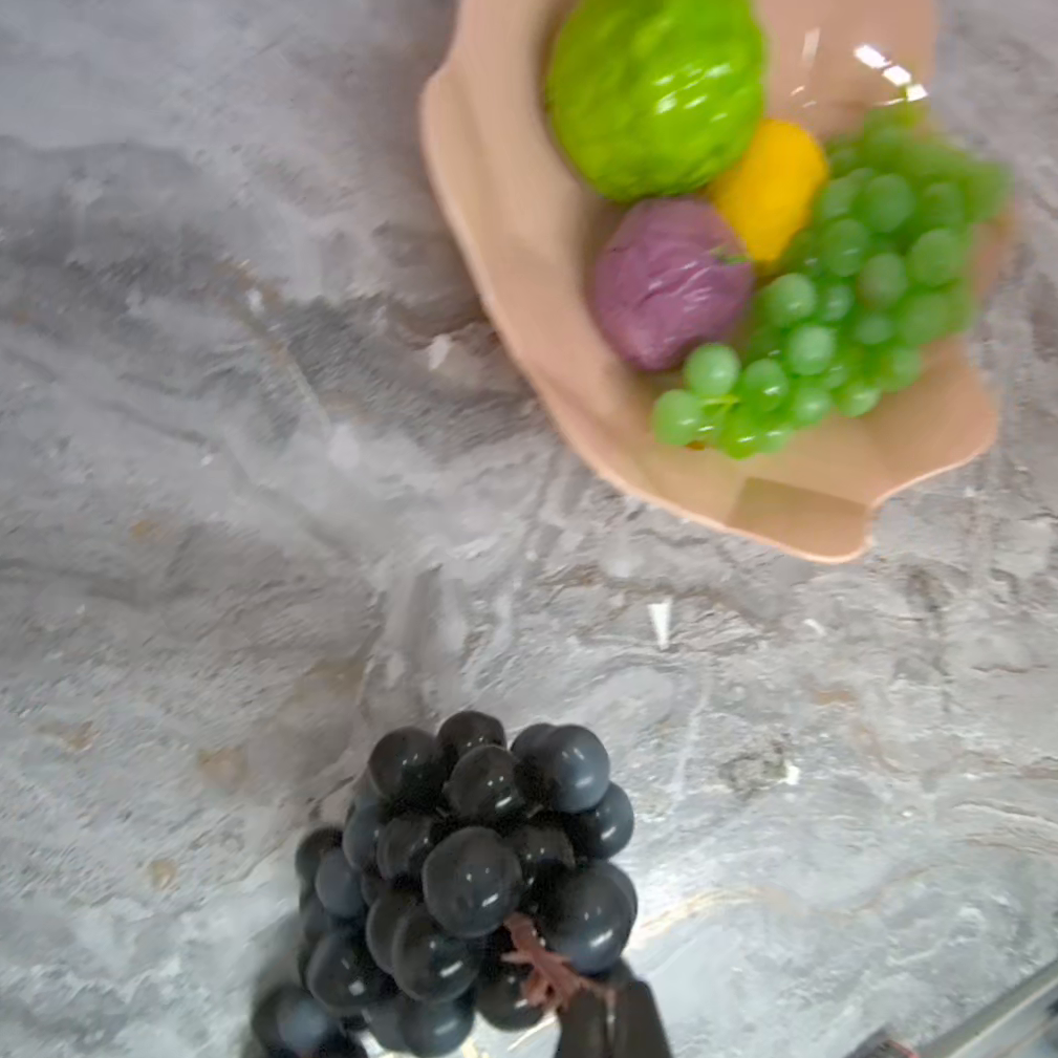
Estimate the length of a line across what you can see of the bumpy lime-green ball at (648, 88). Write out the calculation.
Physical size: about 7.4 cm
Endpoints: (545, 88), (762, 88)
Size in pixels = 762 - 545 = 217 px
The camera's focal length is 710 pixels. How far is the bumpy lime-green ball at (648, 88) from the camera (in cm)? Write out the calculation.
Distance = focal length * physical size / size in pixels = 710 * 7.4 / 217 = 24.2 cm
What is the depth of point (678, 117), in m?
0.231
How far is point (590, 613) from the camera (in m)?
0.286
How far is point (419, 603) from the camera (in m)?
0.257
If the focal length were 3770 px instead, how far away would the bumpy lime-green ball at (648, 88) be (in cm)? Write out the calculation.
Distance = focal length * physical size / size in pixels = 3770 * 7.4 / 217 = 128.6 cm
